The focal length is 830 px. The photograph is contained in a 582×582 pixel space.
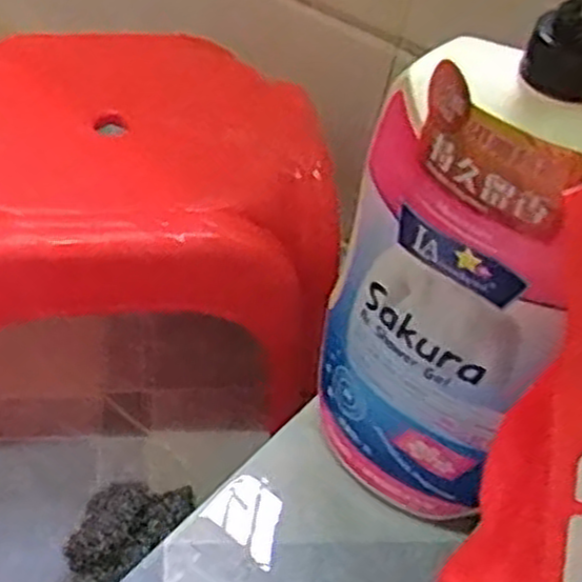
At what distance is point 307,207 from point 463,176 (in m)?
0.284

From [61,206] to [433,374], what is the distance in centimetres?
29.3

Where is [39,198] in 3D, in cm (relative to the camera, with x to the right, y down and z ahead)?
(-17.4, -6.4, 56.2)

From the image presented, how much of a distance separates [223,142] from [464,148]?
0.318m

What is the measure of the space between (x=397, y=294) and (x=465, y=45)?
0.113 meters

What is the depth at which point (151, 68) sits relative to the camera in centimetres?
65.5

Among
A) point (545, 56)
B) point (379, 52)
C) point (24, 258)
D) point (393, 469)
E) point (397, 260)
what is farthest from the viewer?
point (379, 52)

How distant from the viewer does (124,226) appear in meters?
0.556

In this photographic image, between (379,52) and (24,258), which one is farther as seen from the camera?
(379,52)

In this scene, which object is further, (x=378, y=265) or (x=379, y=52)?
(x=379, y=52)

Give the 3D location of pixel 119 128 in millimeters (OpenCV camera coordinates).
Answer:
(-129, -122, 616)

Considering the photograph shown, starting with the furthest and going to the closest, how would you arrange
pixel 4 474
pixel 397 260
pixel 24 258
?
pixel 4 474, pixel 24 258, pixel 397 260

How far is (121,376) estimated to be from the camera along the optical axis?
0.727 m

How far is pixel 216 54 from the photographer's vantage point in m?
0.680

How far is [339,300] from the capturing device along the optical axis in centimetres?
45.4

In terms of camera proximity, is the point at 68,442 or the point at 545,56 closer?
the point at 545,56

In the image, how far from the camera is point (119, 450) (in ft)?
2.232

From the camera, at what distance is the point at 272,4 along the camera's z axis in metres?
0.759

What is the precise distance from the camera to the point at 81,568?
1.857 ft

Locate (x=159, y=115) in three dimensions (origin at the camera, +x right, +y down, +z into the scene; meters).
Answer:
(-0.100, -0.133, 0.624)

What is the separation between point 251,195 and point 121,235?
0.328 ft

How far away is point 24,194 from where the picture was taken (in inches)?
22.19

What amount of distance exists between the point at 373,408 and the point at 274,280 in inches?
5.81
